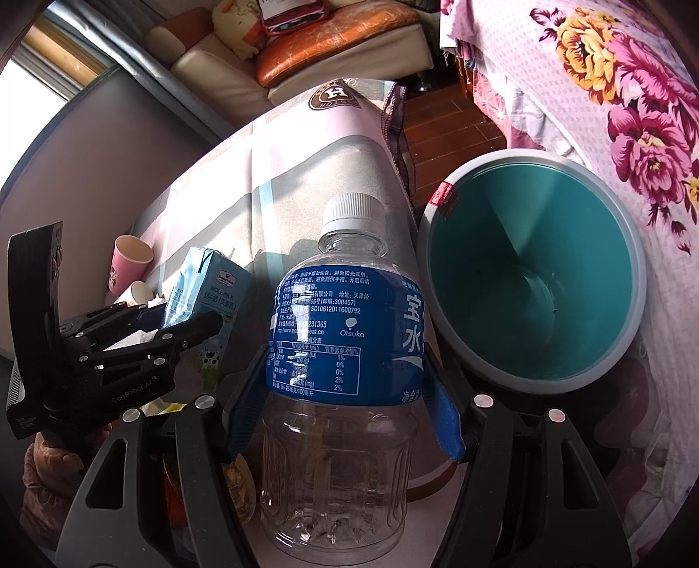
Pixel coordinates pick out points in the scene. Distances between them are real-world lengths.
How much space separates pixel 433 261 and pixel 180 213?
1.218 ft

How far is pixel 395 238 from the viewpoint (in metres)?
0.193

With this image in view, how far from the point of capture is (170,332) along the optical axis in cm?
14.1

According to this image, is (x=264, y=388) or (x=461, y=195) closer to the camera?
(x=264, y=388)

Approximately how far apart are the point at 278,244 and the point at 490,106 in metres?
0.591

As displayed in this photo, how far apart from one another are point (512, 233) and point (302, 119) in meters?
0.330

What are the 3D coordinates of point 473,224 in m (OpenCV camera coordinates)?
(0.160, -0.071, 0.304)

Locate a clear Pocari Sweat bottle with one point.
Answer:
(345,349)

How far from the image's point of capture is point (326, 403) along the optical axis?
7.8cm

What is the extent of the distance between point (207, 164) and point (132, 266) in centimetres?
20.4

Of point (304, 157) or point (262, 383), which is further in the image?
point (304, 157)

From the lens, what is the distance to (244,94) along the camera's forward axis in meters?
0.753

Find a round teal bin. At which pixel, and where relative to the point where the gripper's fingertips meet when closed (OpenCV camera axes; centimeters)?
(531,279), offset (31.7, -4.0, 25.2)

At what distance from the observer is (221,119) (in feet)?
2.539

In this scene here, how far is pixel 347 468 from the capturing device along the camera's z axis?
0.079m

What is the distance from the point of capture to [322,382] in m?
0.079

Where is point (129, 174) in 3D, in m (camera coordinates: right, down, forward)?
(-0.680, -0.341, 0.595)

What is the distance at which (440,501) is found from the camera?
0.384 ft

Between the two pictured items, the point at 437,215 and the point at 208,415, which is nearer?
the point at 208,415
